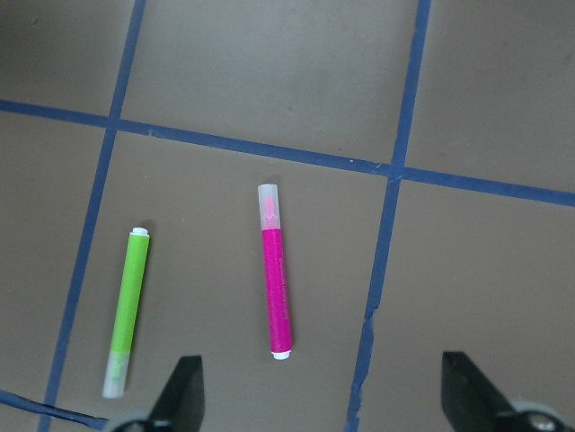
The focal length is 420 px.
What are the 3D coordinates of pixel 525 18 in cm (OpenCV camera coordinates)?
(18.7, -15.6, 32.9)

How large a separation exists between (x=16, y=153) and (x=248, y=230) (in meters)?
0.219

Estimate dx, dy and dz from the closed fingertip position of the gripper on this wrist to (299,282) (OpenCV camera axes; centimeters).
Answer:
(-0.4, -0.6, 16.8)

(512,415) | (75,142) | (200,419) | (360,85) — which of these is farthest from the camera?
(75,142)

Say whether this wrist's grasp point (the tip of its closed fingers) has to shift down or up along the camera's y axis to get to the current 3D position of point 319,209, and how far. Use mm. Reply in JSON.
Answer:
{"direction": "up", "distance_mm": 63}

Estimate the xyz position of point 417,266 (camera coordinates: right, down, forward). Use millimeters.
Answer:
(98, 39, 319)

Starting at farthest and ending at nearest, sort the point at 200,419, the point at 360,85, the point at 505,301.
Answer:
the point at 360,85
the point at 505,301
the point at 200,419

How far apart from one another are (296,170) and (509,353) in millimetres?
210

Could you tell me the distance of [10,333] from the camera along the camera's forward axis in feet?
1.146

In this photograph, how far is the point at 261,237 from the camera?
0.334 m

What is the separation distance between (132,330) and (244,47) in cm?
25.0

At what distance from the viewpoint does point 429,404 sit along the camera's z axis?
30.8 cm

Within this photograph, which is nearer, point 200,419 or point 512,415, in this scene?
point 512,415

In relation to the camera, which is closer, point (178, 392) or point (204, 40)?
point (178, 392)

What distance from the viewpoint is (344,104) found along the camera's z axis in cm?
33.8

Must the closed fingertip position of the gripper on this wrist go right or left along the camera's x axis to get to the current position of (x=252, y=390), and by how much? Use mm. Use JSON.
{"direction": "left", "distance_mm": 41}

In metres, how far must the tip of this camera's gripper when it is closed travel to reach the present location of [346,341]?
0.167

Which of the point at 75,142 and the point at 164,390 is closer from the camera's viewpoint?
the point at 164,390

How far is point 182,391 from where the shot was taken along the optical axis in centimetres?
12.2

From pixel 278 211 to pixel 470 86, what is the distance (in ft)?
0.590

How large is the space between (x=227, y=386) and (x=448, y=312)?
178mm

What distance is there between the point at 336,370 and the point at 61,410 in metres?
0.227

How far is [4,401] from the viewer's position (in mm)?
344

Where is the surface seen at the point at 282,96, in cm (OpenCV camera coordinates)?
(-0.6, -9.8, 34.4)

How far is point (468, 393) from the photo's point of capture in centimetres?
12.4

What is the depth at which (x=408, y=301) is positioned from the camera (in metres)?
0.317

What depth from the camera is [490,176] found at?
32.0cm
